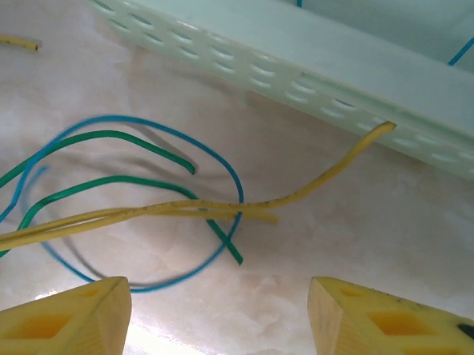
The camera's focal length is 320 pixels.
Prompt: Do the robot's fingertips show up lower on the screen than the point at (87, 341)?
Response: No.

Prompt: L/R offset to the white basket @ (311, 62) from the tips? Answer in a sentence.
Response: The lateral move that lines the hand up with the white basket is 1.7 cm to the right.

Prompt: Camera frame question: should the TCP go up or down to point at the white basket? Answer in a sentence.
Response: In the camera picture, the vertical way to aim at the white basket is up.

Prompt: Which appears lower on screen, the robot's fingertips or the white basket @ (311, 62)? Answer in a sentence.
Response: The robot's fingertips are lower in the image.

